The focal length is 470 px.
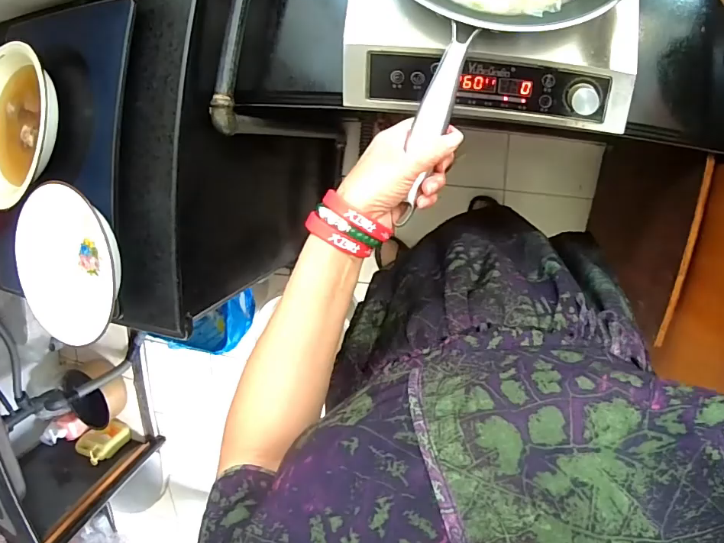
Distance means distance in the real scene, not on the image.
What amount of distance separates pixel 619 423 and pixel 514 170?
3.808ft

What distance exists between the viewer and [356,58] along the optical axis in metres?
0.51

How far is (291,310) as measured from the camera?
0.38 meters

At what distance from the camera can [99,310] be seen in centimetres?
52.3

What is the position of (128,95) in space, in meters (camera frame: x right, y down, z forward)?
(-0.321, -0.219, 0.541)

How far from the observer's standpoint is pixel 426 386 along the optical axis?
0.848 ft

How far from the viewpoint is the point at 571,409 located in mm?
208

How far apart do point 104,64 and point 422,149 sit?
434 millimetres

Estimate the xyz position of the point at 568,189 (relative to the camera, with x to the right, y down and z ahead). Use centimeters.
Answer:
(58.7, -23.1, 123.8)

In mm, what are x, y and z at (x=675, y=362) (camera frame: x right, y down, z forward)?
(506, 165, 642)

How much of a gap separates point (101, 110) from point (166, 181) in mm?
132

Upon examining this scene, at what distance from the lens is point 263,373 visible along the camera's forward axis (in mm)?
373

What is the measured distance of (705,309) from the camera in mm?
596

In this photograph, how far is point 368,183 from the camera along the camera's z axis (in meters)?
0.37

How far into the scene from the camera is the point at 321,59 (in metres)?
0.64
